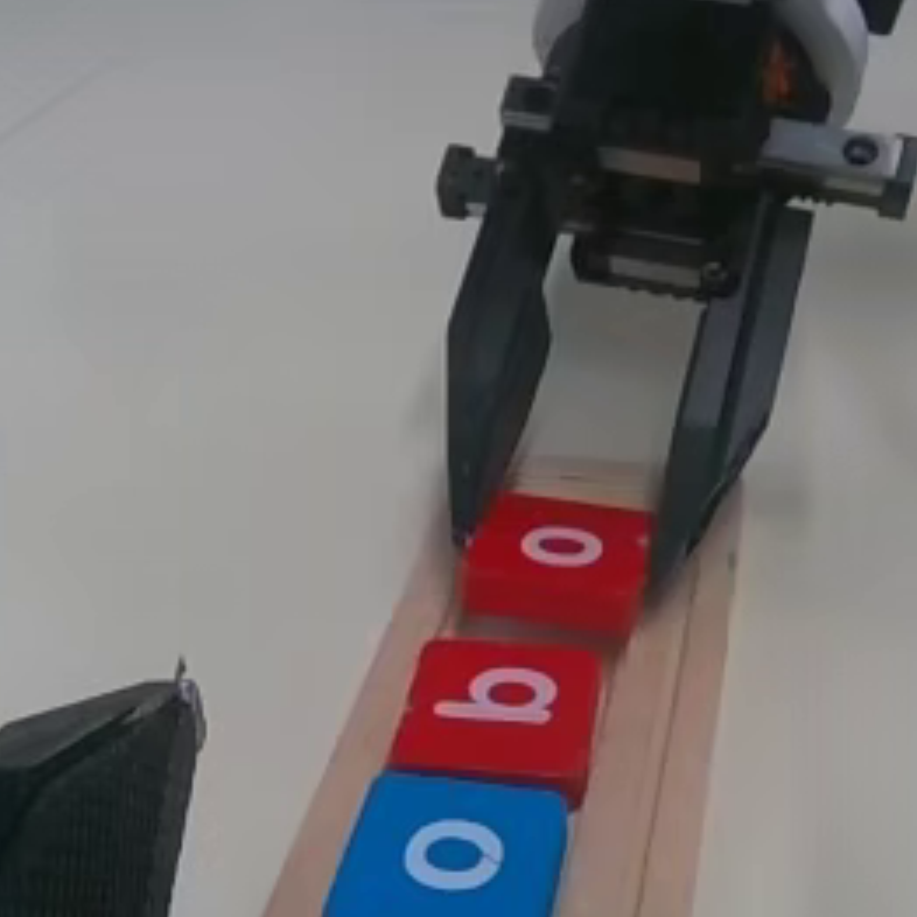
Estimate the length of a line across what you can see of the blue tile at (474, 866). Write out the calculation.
Real size ≈ 3.0 cm
Edges: (351, 843), (554, 882)
Size in the image = √((554 - 351)² + (882 - 843)²) = 207 px
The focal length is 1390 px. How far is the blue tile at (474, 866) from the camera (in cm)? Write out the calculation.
Distance from the camera = focal length × real size / size in the image = 1390 × 3.0 / 207 = 20.1 cm
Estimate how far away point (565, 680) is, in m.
0.228
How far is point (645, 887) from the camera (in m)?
0.200
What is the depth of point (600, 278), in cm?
27.8
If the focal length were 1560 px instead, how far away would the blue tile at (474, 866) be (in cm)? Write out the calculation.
Distance from the camera = focal length × real size / size in the image = 1560 × 3.0 / 207 = 22.6 cm
